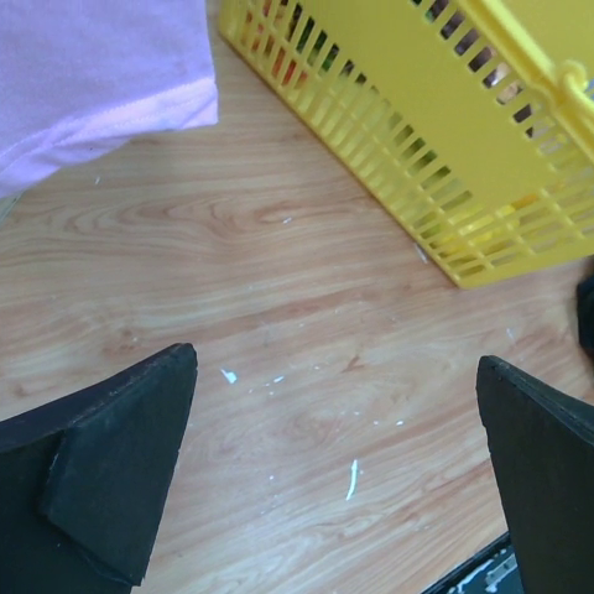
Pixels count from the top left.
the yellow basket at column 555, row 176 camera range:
36.6cm
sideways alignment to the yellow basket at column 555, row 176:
16.3cm to the right
